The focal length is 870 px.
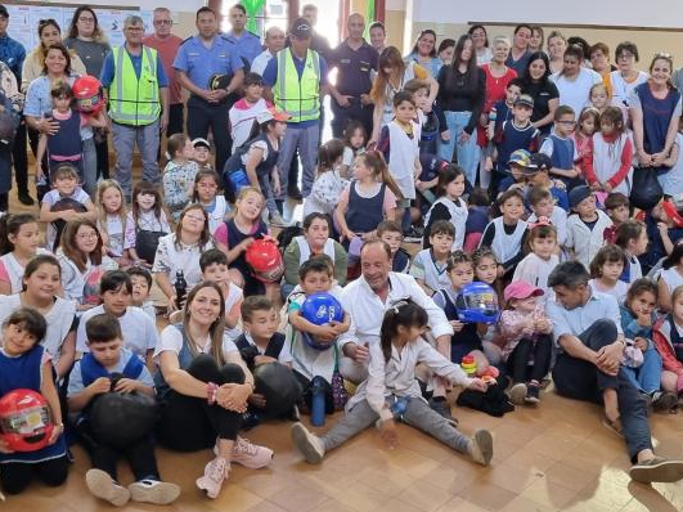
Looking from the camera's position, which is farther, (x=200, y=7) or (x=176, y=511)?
(x=200, y=7)

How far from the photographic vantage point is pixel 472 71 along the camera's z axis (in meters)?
7.41

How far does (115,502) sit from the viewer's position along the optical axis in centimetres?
346

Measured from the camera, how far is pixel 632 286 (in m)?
4.70

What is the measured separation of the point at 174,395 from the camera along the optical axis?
382cm

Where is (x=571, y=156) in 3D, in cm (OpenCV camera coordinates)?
(176, -76, 656)

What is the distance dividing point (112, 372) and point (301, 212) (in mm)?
4118

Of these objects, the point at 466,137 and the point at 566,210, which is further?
the point at 466,137

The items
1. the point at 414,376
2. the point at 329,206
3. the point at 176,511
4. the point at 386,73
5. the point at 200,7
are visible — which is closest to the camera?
the point at 176,511

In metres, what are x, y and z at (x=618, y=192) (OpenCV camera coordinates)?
(2.04, -0.47, 6.35)

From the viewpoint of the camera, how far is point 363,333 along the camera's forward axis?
443cm

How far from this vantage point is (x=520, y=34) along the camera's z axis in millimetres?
7743

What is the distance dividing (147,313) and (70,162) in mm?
2792

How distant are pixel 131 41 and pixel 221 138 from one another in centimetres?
115

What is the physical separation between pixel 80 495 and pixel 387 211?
10.0ft

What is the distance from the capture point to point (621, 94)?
728cm

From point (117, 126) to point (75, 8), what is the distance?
7.25ft

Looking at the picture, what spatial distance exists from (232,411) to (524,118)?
422cm

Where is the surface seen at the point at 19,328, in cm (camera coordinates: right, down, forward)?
(-129, 29, 350)

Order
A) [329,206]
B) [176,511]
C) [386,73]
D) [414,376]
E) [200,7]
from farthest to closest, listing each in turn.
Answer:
[200,7]
[386,73]
[329,206]
[414,376]
[176,511]

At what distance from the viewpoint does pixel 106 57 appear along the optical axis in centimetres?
718

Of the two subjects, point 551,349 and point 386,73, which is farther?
point 386,73

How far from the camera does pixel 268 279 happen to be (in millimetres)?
5299
